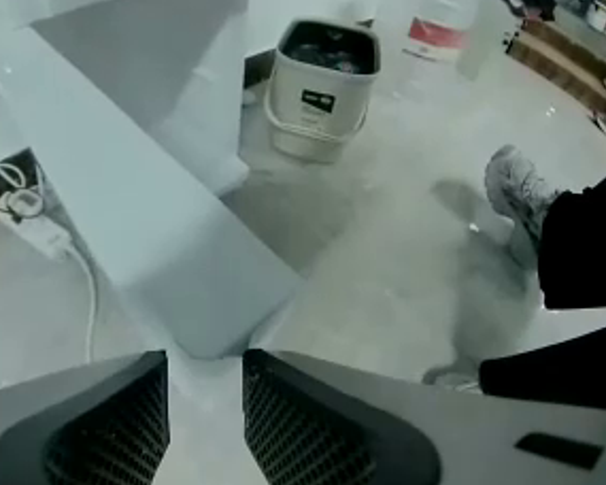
<question>Compare the depth of the point at (x=385, y=139) and the small white bin @ (x=324, y=90); which is closer to the camera?</question>
<answer>the small white bin @ (x=324, y=90)</answer>
<question>Of the two, the point at (x=411, y=398) and the point at (x=177, y=218), which one is farther back?</question>
<answer>the point at (x=177, y=218)</answer>
<question>The point at (x=485, y=347) is how far from the camera? Use centimeters.</question>
<answer>56.4 cm</answer>
<question>How far away does the point at (x=402, y=113) sit from the point where this was shot? Use centimeters.</question>
<answer>87.7 cm</answer>
<question>Of the point at (x=324, y=424) and the point at (x=485, y=247), which is a longer way from the camera?</question>
<answer>the point at (x=485, y=247)</answer>
<question>Roughly how far is the point at (x=402, y=113) from the point at (x=485, y=347) in the actual scene? Use centimeters.</question>
<answer>62.2 cm</answer>
